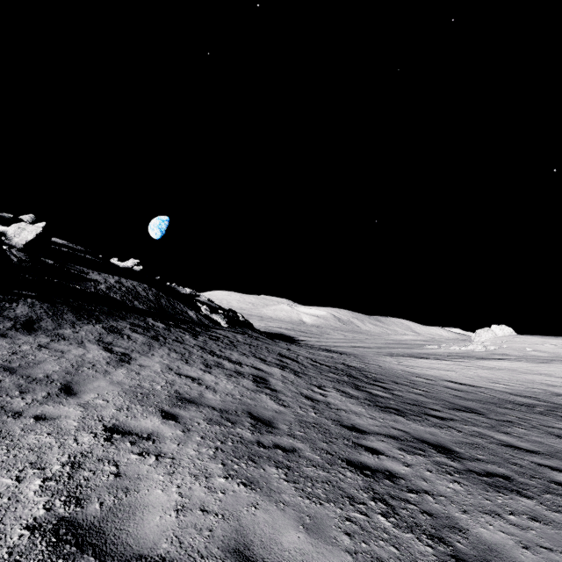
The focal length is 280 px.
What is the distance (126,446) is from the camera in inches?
165

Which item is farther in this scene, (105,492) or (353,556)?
(105,492)

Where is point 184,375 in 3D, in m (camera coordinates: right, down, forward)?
(-2.97, 2.92, 8.69)

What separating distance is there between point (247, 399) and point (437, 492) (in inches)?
186

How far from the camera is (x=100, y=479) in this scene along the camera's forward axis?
11.2 ft

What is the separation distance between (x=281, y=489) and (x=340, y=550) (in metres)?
1.06

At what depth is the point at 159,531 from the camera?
2775 mm

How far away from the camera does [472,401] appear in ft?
40.2

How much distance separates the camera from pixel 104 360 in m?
8.50

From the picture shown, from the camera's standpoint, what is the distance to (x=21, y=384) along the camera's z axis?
19.1ft

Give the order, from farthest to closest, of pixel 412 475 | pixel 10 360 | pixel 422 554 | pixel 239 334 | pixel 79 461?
pixel 239 334, pixel 10 360, pixel 412 475, pixel 79 461, pixel 422 554

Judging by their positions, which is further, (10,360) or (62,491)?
(10,360)

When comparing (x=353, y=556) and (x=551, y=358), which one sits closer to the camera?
(x=353, y=556)

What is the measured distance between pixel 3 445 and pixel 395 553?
511cm

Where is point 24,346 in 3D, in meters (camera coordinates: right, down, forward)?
(-7.41, 1.89, 8.10)

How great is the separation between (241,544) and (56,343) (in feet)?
30.2

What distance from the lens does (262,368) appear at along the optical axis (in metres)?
12.1

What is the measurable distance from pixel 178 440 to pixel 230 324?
94.3ft

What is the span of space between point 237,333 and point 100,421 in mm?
22517

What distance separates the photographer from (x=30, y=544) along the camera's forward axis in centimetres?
247

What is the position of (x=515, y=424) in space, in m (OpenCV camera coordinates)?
(7.84, 4.79, 9.38)

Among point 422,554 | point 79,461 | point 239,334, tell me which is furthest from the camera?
point 239,334

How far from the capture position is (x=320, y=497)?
12.2 feet
